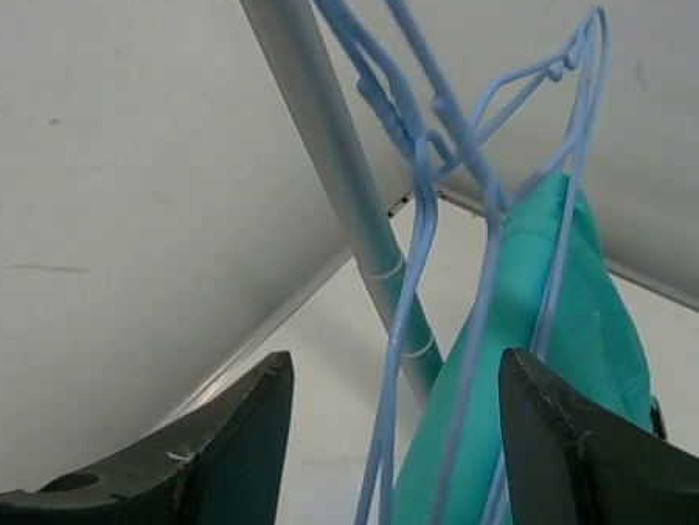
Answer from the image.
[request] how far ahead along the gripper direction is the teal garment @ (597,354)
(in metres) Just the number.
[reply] 0.10
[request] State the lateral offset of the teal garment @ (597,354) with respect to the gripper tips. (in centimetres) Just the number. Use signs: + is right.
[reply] +11
